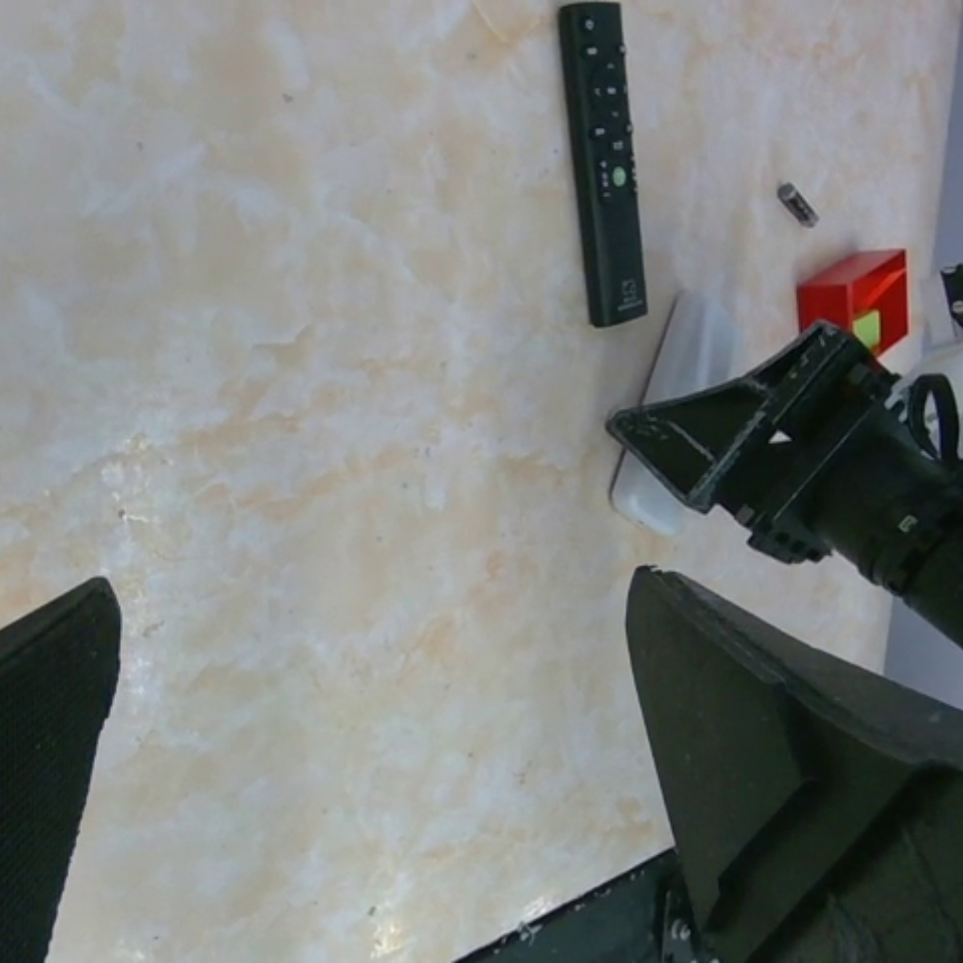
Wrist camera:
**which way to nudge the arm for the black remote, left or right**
Right for the black remote.

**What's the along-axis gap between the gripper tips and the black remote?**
Roughly 341 millimeters ahead of the tips.

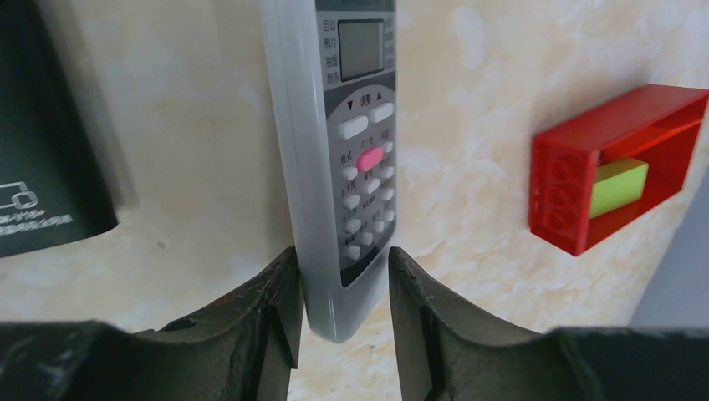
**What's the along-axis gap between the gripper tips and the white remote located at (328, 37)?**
Roughly 16 millimeters ahead of the tips.

